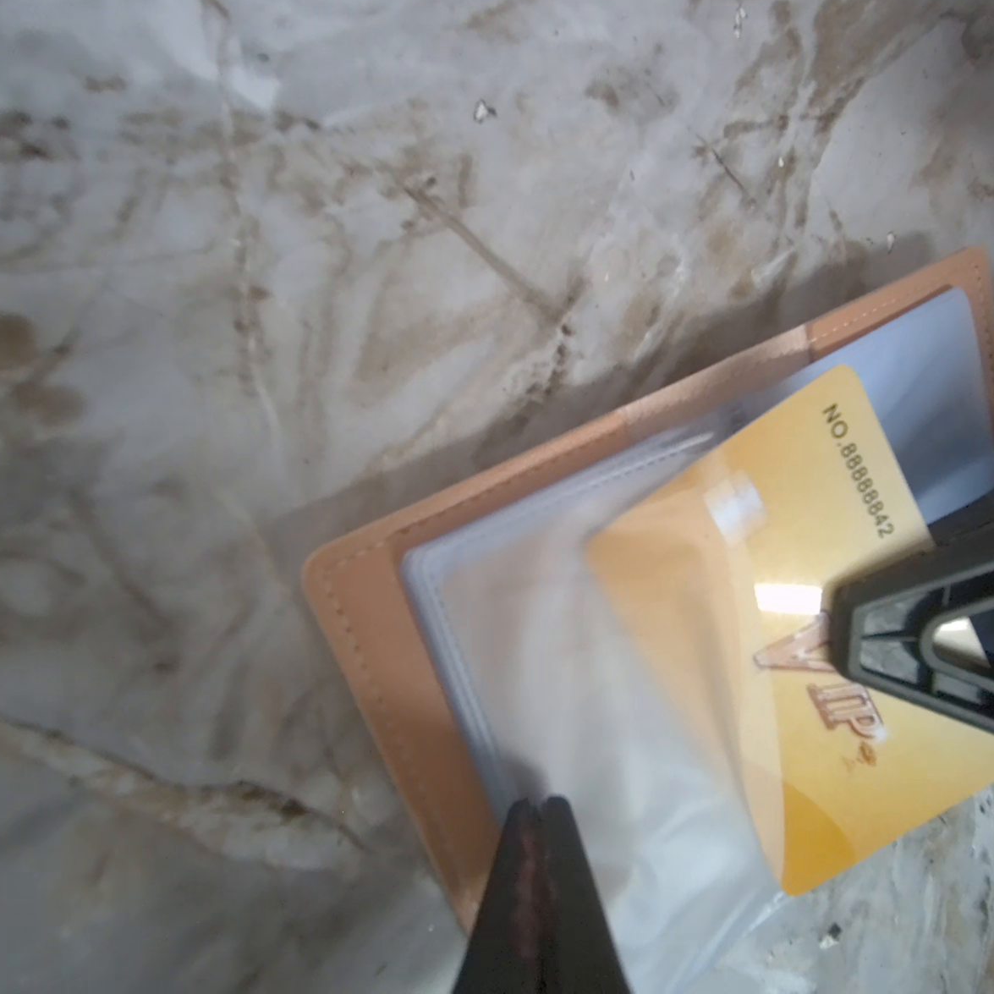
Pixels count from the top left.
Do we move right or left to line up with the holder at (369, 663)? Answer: left
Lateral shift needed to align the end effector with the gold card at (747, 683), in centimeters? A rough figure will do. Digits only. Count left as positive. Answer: -4
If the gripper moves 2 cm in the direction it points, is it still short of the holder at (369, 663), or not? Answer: No
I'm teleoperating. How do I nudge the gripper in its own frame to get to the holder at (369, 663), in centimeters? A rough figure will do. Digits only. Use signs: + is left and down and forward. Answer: (3, -3, 1)
